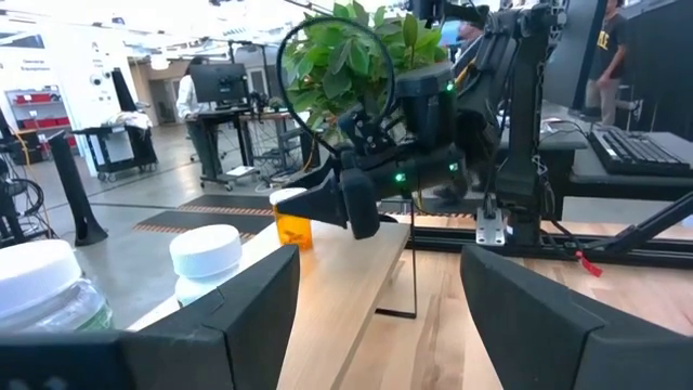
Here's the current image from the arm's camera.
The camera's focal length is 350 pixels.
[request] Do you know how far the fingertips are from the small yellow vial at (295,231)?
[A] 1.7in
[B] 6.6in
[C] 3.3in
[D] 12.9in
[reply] [D]
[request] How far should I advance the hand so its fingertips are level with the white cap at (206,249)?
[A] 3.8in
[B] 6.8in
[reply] [A]
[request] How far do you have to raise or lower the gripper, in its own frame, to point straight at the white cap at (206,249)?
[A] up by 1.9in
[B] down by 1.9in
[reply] [B]
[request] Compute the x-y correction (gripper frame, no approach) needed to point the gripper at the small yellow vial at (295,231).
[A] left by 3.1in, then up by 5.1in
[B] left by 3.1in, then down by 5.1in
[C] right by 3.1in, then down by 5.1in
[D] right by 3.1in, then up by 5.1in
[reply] [B]
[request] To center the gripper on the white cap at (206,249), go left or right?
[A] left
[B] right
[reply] [A]
